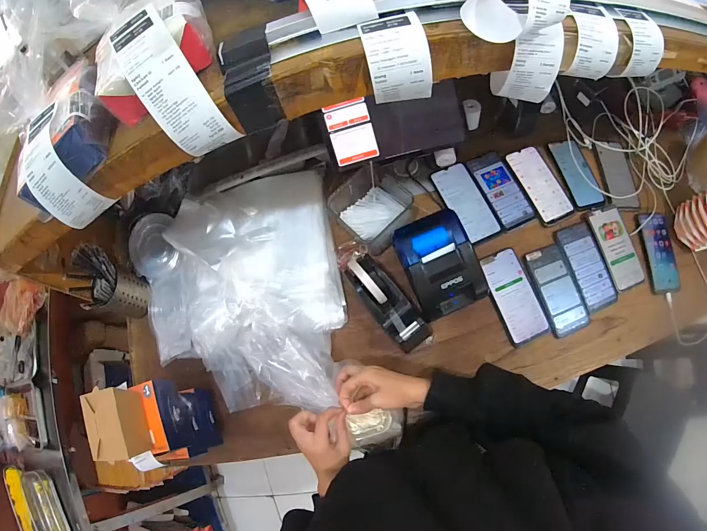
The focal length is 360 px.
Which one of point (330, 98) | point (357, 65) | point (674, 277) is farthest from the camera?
point (674, 277)

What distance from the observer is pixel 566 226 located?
0.57m

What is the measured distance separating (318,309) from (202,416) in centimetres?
29.5

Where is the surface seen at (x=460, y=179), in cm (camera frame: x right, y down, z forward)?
(19.8, -16.5, 64.1)

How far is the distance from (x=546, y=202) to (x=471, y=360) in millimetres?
330

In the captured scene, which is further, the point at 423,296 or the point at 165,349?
the point at 165,349

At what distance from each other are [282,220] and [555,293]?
50.4cm

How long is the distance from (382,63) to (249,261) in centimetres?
44.6

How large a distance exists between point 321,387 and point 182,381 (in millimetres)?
363

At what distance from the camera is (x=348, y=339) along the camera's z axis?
0.60 m

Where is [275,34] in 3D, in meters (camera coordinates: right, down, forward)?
(-0.081, -0.215, 0.278)

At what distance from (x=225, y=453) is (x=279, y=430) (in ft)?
0.43

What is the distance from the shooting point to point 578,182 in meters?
0.59

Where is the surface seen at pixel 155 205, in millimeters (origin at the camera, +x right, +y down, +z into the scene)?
(-442, -135, 694)

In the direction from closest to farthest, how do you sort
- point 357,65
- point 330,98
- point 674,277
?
point 357,65
point 330,98
point 674,277

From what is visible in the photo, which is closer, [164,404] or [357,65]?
[357,65]

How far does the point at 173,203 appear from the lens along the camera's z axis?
2.279ft

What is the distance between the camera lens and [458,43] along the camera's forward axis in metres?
0.28

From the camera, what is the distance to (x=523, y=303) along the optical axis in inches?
21.82

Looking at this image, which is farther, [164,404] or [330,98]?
[164,404]

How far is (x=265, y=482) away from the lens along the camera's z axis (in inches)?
51.94

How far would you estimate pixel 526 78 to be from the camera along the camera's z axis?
11.86 inches

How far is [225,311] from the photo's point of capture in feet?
1.93
